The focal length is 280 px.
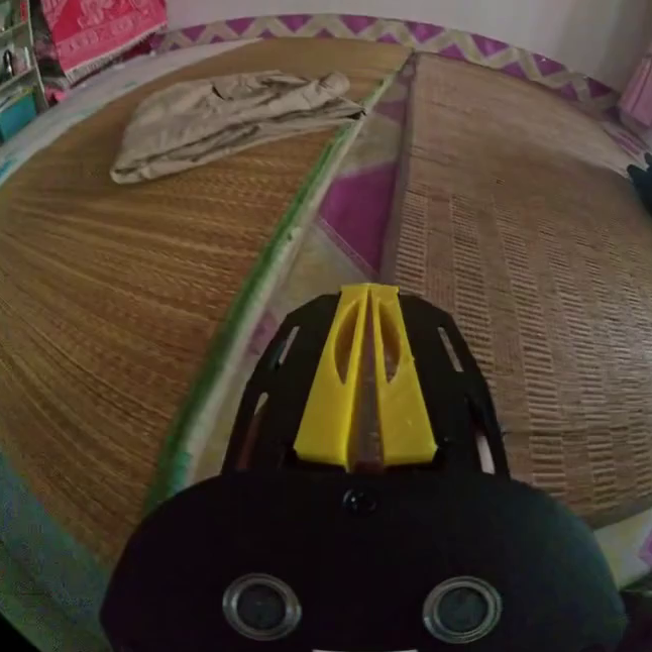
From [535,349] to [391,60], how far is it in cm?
124.5

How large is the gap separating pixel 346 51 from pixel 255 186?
1.15 meters

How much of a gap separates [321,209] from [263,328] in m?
0.17

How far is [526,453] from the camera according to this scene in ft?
0.61

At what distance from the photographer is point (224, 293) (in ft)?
0.83

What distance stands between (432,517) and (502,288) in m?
0.28

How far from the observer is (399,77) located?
69.7cm

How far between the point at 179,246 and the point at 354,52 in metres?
1.25

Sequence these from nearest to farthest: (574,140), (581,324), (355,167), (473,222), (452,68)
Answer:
1. (581,324)
2. (473,222)
3. (355,167)
4. (574,140)
5. (452,68)

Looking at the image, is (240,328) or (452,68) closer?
(240,328)

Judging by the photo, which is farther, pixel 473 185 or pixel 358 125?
pixel 358 125

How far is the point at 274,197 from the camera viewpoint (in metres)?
0.32

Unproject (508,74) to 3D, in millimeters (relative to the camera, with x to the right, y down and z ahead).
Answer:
(999, -1427, 994)

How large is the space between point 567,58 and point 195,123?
2.09 meters

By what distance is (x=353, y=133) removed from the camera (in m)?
0.42

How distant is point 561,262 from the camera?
28.0 cm

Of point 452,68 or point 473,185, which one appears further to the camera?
point 452,68

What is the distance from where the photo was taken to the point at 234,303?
247mm

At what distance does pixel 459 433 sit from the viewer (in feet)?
0.21

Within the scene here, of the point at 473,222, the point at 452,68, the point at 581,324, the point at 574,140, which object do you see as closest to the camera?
the point at 581,324

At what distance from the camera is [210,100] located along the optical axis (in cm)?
43.8

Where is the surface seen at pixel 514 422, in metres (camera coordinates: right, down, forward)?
(0.151, 0.086, 0.199)

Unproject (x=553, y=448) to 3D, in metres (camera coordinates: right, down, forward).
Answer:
(0.185, 0.113, 0.184)
